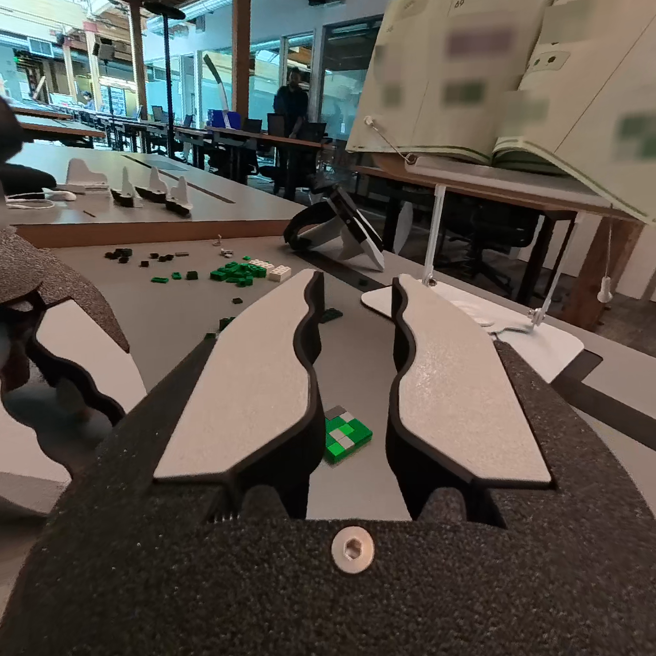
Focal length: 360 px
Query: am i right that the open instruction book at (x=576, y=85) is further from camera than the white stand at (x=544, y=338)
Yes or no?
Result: no
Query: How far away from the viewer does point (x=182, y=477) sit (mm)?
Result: 66mm
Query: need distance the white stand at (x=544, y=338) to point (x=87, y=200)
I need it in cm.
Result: 70.7cm
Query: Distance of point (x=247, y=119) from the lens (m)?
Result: 4.388m
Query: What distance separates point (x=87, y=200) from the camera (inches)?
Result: 23.9in
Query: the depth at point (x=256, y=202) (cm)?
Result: 79.7cm
